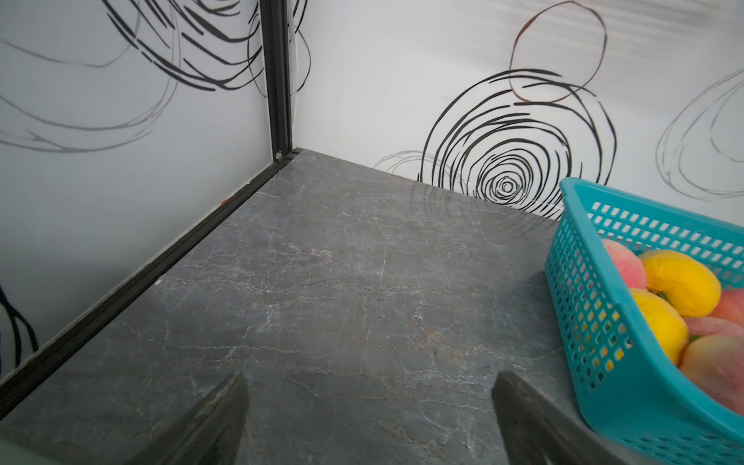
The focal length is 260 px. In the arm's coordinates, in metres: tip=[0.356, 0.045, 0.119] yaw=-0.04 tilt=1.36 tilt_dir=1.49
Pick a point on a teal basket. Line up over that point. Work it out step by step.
Teal basket: pixel (641, 404)
Going straight down, the gripper lands: below the picture
Error right in the picture: about 0.176 m
Error up in the picture: about 0.019 m
Picture right, in the arm's axes = (cos(yaw), sin(yaw)) = (cos(-0.04), sin(-0.04)) = (0.999, -0.040)
Picture up, in the arm's axes = (-sin(yaw), cos(yaw)) = (0.040, 0.999)
Move = error right * picture right + error up * picture up = 0.176 * (0.999, -0.040) + 0.019 * (0.040, 0.999) = (0.177, 0.012) m
Target = tip + move = (0.356, 0.045) + (0.177, 0.012) = (0.533, 0.057) m
Length of the move = sqrt(0.177^2 + 0.012^2) = 0.177 m
Lined up before moving (within 0.02 m)? 0.177 >= 0.02, so no
